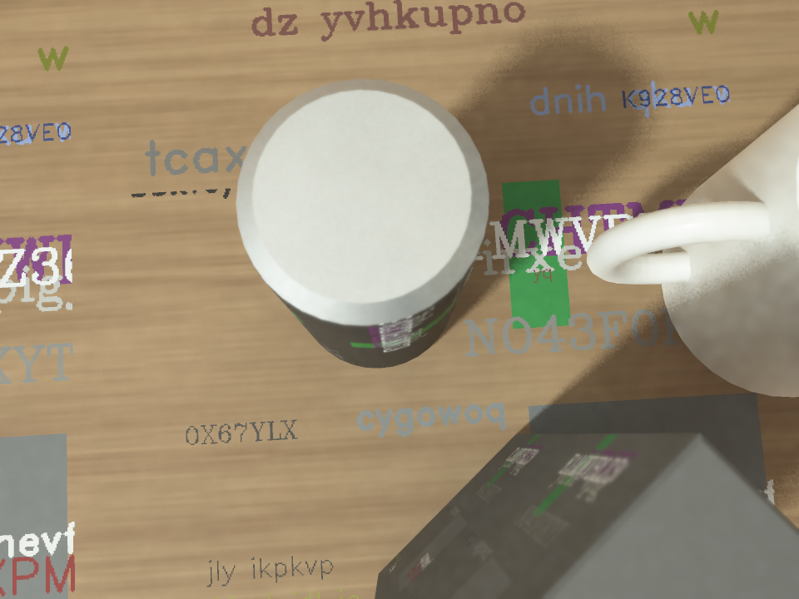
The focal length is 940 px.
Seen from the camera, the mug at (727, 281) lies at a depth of 26.6 cm.
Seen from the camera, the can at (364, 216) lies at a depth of 19.2 cm.
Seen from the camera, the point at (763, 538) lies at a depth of 12.1 cm.
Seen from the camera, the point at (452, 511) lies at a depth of 28.5 cm.
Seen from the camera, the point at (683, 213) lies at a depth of 23.2 cm.
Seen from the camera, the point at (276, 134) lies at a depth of 19.5 cm.
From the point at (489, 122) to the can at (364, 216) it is 15.4 cm.
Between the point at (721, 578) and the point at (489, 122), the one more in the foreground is the point at (721, 578).
